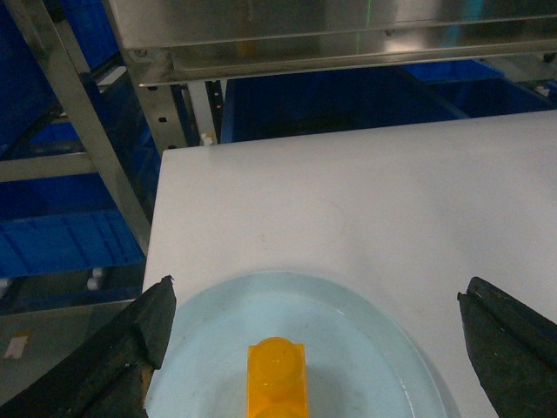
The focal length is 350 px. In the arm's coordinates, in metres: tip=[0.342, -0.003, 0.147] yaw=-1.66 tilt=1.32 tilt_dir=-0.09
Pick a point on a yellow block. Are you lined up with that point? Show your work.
Yellow block: at (277, 381)
Spot straight below the gripper: (313, 404)
Offset right in the image ≈ -0.018 m
Offset up in the image ≈ 0.006 m
Image right, in the arm's axes = (cos(yaw), sin(yaw)) = (cos(-1.66), sin(-1.66)) = (-0.089, -0.996)
Image up, in the arm's axes = (-sin(yaw), cos(yaw)) = (0.996, -0.089)
Move = offset right × image right + offset up × image up = -0.018 × (-0.089, -0.996) + 0.006 × (0.996, -0.089) = (0.008, 0.017) m
Goal = tip + move = (0.342, -0.003) + (0.008, 0.017) = (0.350, 0.014) m
Length of the move = √(0.008² + 0.017²) = 0.019 m
Lined up (within 0.02 m)? 0.019 < 0.02, so yes
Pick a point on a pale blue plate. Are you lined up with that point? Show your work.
Pale blue plate: at (382, 318)
Spot straight below the gripper: (313, 404)
Offset right in the image ≈ 0.050 m
Offset up in the image ≈ 0.060 m
Image right, in the arm's axes = (cos(yaw), sin(yaw)) = (cos(-1.66), sin(-1.66)) = (-0.089, -0.996)
Image up, in the arm's axes = (-sin(yaw), cos(yaw)) = (0.996, -0.089)
Move = offset right × image right + offset up × image up = 0.050 × (-0.089, -0.996) + 0.060 × (0.996, -0.089) = (0.055, -0.055) m
Goal = tip + move = (0.342, -0.003) + (0.055, -0.055) = (0.397, -0.058) m
Length of the move = √(0.055² + (-0.055)²) = 0.078 m
Lined up (within 0.02 m)? 0.078 ≥ 0.02, so no
